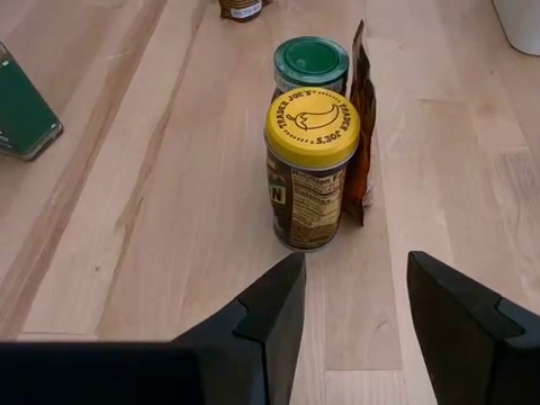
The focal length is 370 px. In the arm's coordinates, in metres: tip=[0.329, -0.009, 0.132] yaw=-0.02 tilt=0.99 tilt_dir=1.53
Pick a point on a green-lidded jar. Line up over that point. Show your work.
Green-lidded jar: pixel (311, 61)
Going straight down, the gripper lands at: (331, 367)
Gap right in the image ~ -0.016 m
Gap up in the image ~ 0.144 m
Image right, in the arm's axes = (cos(yaw), sin(yaw)) = (cos(-0.02), sin(-0.02)) = (1.000, -0.020)
Image up, in the arm's axes = (-sin(yaw), cos(yaw)) = (0.020, 1.000)
Move = gap right * image right + gap up * image up = -0.016 * (1.000, -0.020) + 0.144 * (0.020, 1.000) = (-0.013, 0.144) m
New position = tip + move = (0.329, -0.009) + (-0.013, 0.144) = (0.316, 0.135) m
Length of the move = sqrt((-0.013)**2 + 0.144**2) = 0.145 m
Already lined up (within 0.02 m)? 0.145 >= 0.02, so no
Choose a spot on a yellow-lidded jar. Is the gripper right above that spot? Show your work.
Yellow-lidded jar: pixel (311, 169)
Going straight down, the gripper lands at: (331, 367)
Gap right in the image ~ -0.014 m
Gap up in the image ~ 0.072 m
Image right, in the arm's axes = (cos(yaw), sin(yaw)) = (cos(-0.02), sin(-0.02)) = (1.000, -0.020)
Image up, in the arm's axes = (-sin(yaw), cos(yaw)) = (0.020, 1.000)
Move = gap right * image right + gap up * image up = -0.014 * (1.000, -0.020) + 0.072 * (0.020, 1.000) = (-0.013, 0.072) m
New position = tip + move = (0.329, -0.009) + (-0.013, 0.072) = (0.316, 0.063) m
Length of the move = sqrt((-0.013)**2 + 0.072**2) = 0.073 m
Lined up (within 0.02 m)? 0.073 >= 0.02, so no
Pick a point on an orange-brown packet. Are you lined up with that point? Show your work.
Orange-brown packet: pixel (363, 155)
Going straight down, the gripper lands at: (331, 367)
Gap right in the image ~ 0.015 m
Gap up in the image ~ 0.093 m
Image right, in the arm's axes = (cos(yaw), sin(yaw)) = (cos(-0.02), sin(-0.02)) = (1.000, -0.020)
Image up, in the arm's axes = (-sin(yaw), cos(yaw)) = (0.020, 1.000)
Move = gap right * image right + gap up * image up = 0.015 * (1.000, -0.020) + 0.093 * (0.020, 1.000) = (0.017, 0.093) m
New position = tip + move = (0.329, -0.009) + (0.017, 0.093) = (0.346, 0.084) m
Length of the move = sqrt(0.017**2 + 0.093**2) = 0.095 m
Lined up (within 0.02 m)? 0.095 >= 0.02, so no
